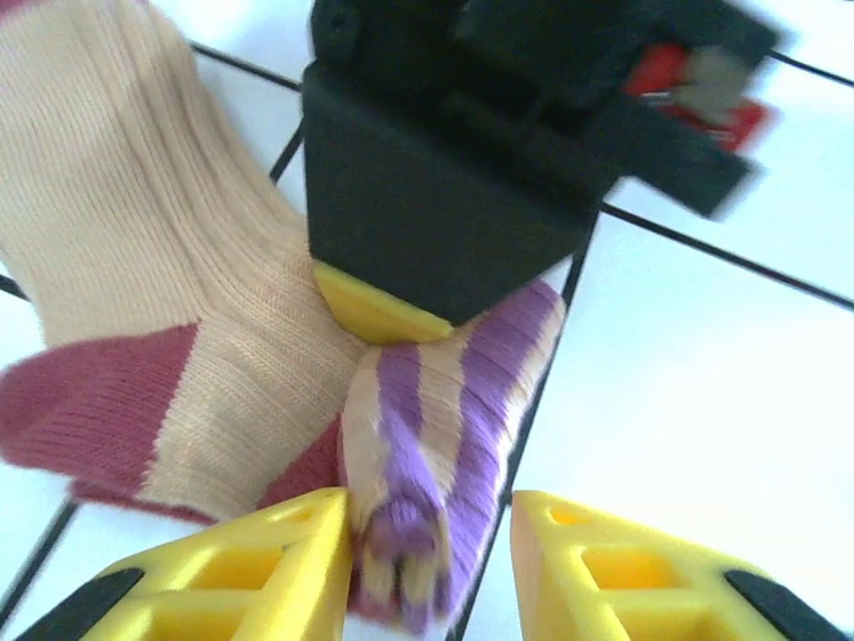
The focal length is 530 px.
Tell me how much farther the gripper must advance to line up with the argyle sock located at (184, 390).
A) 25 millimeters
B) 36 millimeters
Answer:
B) 36 millimeters
